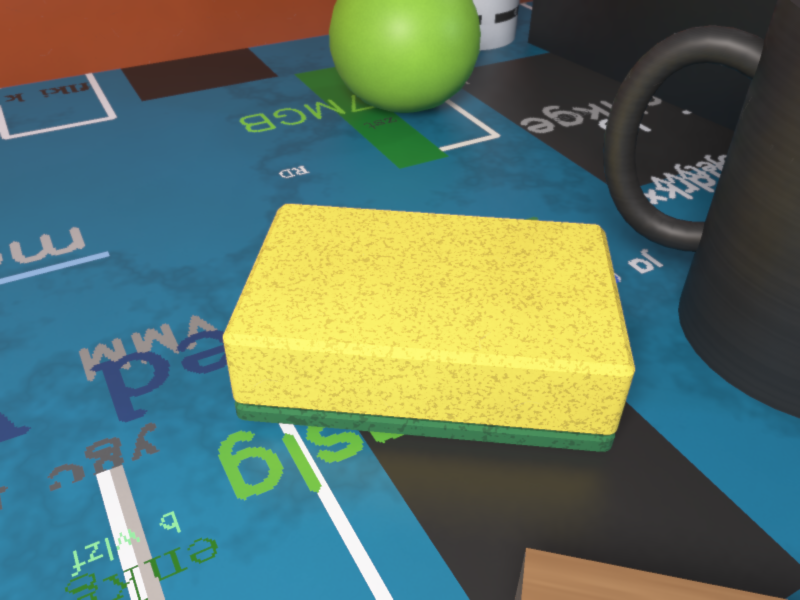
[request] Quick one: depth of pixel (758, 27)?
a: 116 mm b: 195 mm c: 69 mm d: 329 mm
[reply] d
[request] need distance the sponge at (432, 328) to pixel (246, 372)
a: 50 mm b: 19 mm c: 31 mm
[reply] a
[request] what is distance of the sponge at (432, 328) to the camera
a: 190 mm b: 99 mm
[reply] a
